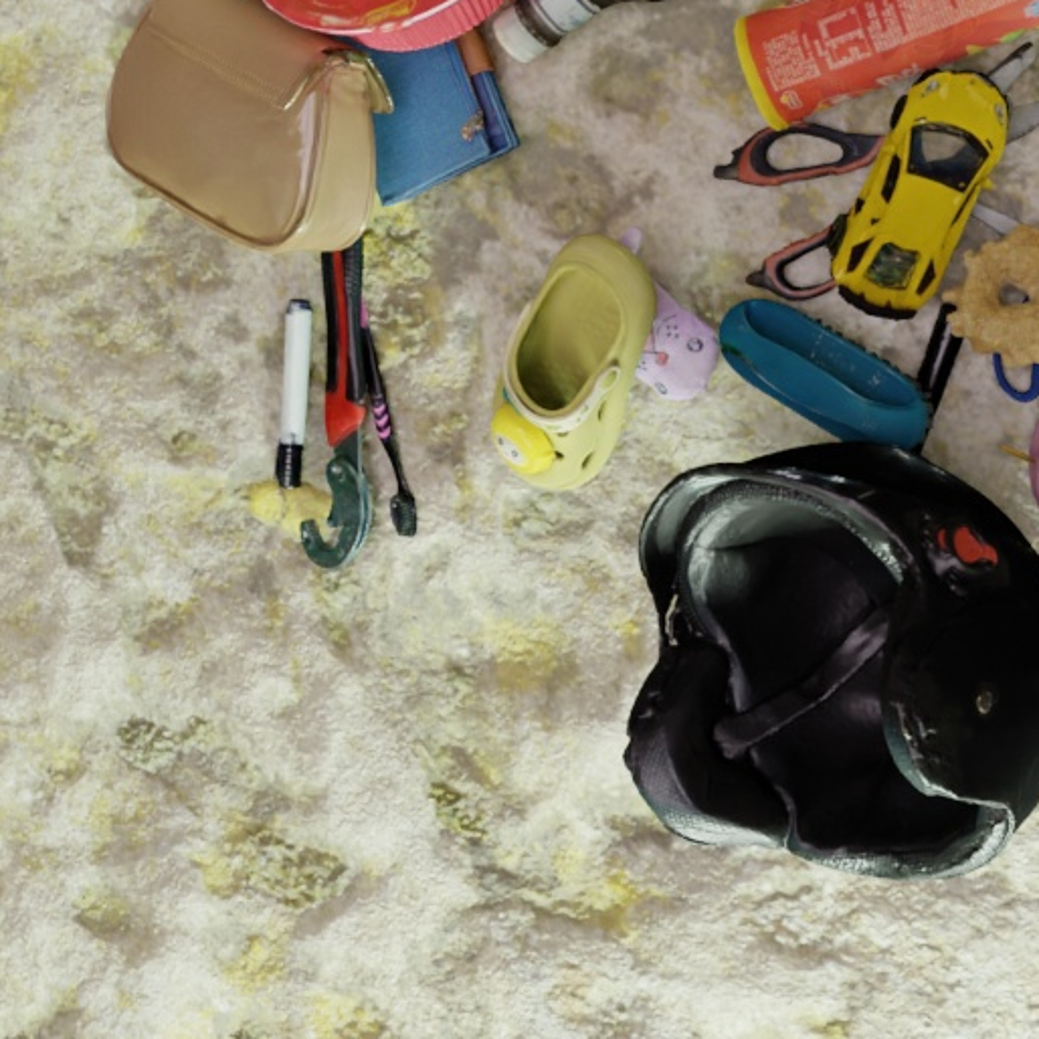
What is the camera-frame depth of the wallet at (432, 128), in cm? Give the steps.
Edges: (369, 50), (398, 203)
Physical span across the line of sight ≈ 10.0 cm
Span in pixels = √((398 − 369)² + (203 − 50)²) = 156 px
Focal length ≈ 1850 px
Depth = focal length × physical span ÷ span in pixels = 1850 × 10.0 ÷ 156 = 118.6 cm
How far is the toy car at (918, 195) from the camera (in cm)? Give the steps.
Edges: (981, 72), (864, 312)
Physical span across the line of sight ≈ 15.6 cm
Span in pixels = √((981 − 864)² + (312 − 72)²) = 267 px
Depth = focal length × physical span ÷ span in pixels = 1850 × 15.6 ÷ 267 = 108.1 cm
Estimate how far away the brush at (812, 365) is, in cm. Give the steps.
Edges: (722, 318), (925, 437)
Physical span across the line of sight ≈ 14.1 cm
Span in pixels = √((925 − 722)² + (437 − 318)²) = 235 px
Depth = focal length × physical span ÷ span in pixels = 1850 × 14.1 ÷ 235 = 111.0 cm
